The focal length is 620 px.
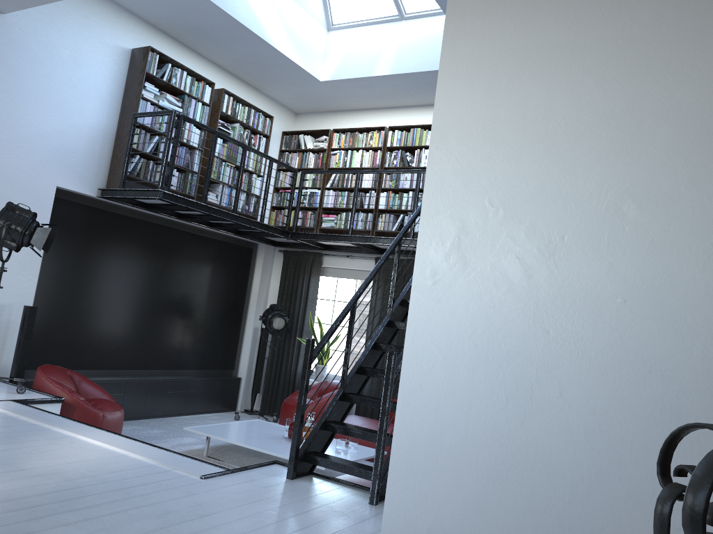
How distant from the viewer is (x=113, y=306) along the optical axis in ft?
22.9

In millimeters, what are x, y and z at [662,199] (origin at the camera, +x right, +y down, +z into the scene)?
(1240, -172, 2501)

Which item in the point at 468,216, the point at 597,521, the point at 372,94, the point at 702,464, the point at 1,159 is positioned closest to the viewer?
the point at 702,464

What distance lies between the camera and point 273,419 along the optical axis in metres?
8.32

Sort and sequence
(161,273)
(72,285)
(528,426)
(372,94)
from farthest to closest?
(372,94) > (161,273) > (72,285) > (528,426)

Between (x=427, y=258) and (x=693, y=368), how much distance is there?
1.20 meters

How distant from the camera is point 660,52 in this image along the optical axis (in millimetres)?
2608

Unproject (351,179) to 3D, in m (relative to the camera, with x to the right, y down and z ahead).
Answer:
(-0.07, -0.88, 8.52)

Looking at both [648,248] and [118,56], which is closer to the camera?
[648,248]

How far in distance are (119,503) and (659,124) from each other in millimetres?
2914

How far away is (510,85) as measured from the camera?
292 centimetres

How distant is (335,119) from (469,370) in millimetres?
6873

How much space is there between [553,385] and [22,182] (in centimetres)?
533

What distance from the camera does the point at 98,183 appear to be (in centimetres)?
660

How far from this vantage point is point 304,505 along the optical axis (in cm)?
320

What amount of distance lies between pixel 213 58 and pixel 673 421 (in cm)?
693

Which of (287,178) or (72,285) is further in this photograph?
(287,178)

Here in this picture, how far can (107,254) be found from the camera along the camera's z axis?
6886 millimetres

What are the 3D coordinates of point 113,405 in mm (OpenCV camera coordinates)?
(-2263, 1522, 5737)

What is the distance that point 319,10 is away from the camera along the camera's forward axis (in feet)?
25.7

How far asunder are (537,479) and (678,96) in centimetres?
169

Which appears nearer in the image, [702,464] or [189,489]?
[702,464]

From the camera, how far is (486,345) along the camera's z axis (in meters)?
2.75
